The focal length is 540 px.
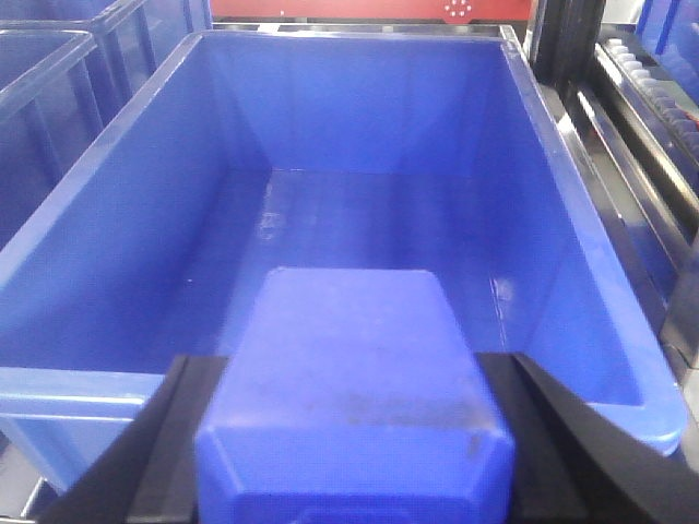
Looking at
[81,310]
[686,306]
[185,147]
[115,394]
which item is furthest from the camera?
[185,147]

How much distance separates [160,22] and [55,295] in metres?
0.574

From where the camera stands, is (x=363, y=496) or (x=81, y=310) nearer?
(x=363, y=496)

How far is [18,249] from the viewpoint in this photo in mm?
319

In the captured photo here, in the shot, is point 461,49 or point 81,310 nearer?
point 81,310

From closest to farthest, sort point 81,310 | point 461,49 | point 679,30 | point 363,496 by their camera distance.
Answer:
point 363,496 < point 81,310 < point 461,49 < point 679,30

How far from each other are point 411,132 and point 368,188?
8.4cm

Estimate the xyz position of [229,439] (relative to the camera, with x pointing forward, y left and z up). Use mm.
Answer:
(65, 14, -23)

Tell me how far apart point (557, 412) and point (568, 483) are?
12mm

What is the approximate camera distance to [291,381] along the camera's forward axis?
75mm

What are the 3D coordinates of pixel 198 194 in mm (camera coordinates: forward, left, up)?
(570, 158, 53)

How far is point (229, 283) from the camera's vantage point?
0.521 m

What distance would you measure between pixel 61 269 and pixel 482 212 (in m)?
0.417

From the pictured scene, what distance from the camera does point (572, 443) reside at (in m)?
0.079

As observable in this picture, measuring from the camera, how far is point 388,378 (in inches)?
3.00

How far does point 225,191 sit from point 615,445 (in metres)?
0.595

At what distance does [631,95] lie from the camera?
81.8 centimetres

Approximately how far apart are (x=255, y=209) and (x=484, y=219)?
0.254 meters

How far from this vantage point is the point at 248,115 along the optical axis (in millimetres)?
640

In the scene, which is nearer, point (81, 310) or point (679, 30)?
point (81, 310)

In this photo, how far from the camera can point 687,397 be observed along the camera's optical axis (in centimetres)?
40.9

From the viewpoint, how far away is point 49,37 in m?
0.611

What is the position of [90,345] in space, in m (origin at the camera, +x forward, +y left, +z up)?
(0.376, 0.178, -0.069)
